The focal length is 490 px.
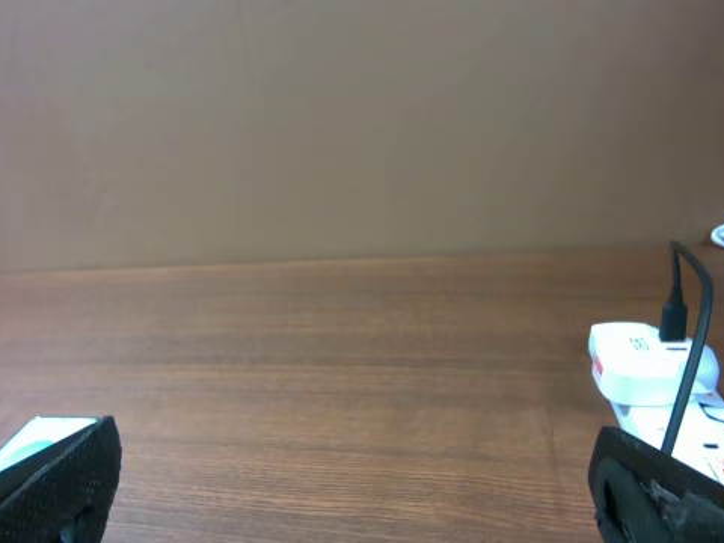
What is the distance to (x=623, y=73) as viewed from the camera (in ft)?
1.674

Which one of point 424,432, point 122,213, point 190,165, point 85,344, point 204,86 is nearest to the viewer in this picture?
point 424,432

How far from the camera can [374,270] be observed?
23.78 inches

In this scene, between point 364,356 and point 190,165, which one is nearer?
point 364,356

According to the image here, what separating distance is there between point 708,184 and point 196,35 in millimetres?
600

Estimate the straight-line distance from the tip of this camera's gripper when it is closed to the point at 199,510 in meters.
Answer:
0.265

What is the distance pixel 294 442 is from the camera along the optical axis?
35.6 centimetres

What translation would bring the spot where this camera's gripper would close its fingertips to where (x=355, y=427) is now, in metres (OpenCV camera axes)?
(-0.004, 0.081, 0.268)

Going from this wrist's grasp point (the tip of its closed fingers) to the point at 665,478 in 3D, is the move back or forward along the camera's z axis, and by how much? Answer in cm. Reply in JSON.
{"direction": "back", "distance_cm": 2.1}

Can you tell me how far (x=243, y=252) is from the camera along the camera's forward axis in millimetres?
667

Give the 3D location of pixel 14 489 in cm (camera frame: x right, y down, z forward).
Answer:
(-4.8, 3.0, 6.6)

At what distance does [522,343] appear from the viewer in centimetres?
43.7

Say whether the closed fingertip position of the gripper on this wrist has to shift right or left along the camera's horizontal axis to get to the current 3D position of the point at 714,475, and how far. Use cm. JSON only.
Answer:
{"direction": "right", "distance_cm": 19.3}

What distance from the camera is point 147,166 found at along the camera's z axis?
0.627m

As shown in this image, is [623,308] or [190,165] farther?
[190,165]

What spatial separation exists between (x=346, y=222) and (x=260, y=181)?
12.0 cm

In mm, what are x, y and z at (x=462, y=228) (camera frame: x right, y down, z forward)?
(125, -54, 611)

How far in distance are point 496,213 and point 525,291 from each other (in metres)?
0.121

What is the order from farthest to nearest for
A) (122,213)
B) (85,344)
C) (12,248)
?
(12,248), (122,213), (85,344)

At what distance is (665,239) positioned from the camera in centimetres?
58.3

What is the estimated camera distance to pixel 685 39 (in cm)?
49.0

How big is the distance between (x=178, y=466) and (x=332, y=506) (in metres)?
0.120

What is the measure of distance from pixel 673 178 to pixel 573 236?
0.121m

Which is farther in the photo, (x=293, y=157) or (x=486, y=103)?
(x=293, y=157)

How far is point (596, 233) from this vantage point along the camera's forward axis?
591 millimetres

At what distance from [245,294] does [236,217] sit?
12.0 cm

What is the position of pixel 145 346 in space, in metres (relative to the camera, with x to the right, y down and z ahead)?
(-0.223, 0.077, 0.501)
